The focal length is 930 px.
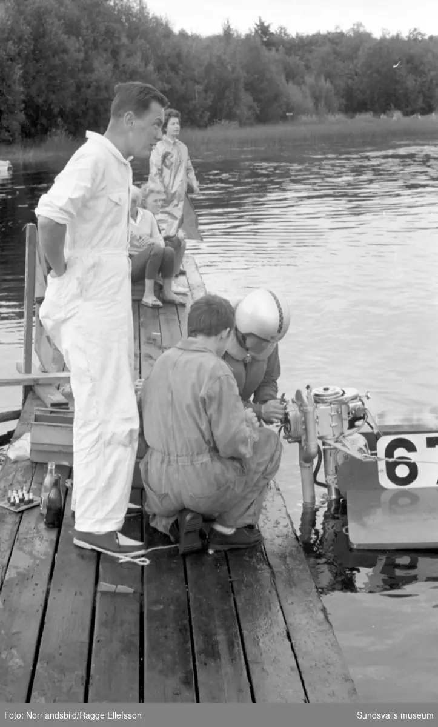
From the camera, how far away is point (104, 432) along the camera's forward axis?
3.81 metres

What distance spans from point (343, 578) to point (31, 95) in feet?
180

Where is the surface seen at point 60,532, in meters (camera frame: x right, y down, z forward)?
(-0.73, 0.78, 4.27)

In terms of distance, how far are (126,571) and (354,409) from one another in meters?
1.48

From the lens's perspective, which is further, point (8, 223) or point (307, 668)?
point (8, 223)

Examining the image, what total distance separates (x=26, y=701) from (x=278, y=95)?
8023 cm

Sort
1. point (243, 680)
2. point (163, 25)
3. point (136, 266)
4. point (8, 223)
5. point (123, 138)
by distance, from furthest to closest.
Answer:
point (163, 25)
point (8, 223)
point (136, 266)
point (123, 138)
point (243, 680)

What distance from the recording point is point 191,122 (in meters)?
68.8

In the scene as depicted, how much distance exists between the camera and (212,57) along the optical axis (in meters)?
75.2

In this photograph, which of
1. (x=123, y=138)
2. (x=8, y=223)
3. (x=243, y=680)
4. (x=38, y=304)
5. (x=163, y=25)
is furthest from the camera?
(x=163, y=25)

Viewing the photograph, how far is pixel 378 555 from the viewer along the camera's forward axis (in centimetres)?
492

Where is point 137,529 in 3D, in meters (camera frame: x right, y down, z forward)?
(-0.38, 0.77, 4.30)

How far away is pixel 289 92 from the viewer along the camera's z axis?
262ft

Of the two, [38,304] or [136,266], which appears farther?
[136,266]

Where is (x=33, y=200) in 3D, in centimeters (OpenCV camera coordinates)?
(-485, -425, 2423)

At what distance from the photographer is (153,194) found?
936 cm

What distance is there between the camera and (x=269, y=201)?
75.7 feet

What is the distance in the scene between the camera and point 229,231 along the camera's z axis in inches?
726

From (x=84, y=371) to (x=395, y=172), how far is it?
2656 cm

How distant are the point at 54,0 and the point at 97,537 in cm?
6115

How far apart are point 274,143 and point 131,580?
45329mm

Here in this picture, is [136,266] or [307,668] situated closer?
[307,668]

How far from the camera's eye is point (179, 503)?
396cm
